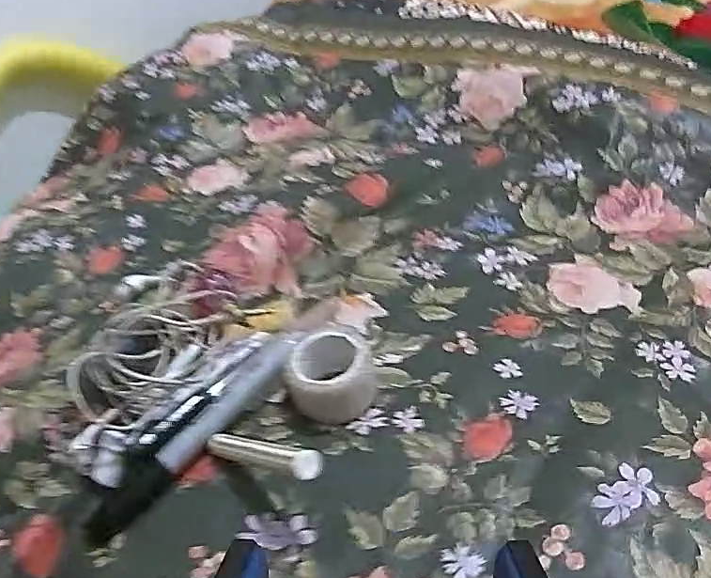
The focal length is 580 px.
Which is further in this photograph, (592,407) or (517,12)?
(517,12)

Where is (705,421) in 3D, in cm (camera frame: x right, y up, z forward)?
(14.5, -4.8, 20.4)

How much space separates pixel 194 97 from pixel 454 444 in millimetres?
378

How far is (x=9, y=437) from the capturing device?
0.226 m

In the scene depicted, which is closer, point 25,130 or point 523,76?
point 523,76

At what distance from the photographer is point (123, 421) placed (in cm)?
25.0

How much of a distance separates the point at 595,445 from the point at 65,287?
301mm

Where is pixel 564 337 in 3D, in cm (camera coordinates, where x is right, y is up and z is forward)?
(9.5, -2.0, 25.2)

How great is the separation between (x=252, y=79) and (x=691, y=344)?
0.399 m

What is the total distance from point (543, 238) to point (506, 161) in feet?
0.244

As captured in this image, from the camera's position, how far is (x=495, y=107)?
37.7 cm

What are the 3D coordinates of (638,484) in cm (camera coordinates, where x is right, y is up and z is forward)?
(10.7, -6.9, 19.0)

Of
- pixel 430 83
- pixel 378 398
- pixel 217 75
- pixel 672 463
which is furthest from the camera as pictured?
pixel 217 75

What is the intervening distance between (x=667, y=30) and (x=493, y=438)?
1.542ft

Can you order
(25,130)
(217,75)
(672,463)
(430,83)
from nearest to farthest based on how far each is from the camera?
(672,463) < (430,83) < (217,75) < (25,130)

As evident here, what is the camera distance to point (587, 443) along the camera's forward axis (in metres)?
0.209

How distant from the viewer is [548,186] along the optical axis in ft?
1.071

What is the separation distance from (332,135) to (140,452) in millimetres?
272

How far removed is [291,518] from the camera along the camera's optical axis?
210 mm

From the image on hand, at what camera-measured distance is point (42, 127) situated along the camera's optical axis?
94.6 centimetres

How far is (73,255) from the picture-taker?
34.0cm

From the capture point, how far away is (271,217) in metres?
0.318

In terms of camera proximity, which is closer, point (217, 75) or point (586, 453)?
point (586, 453)
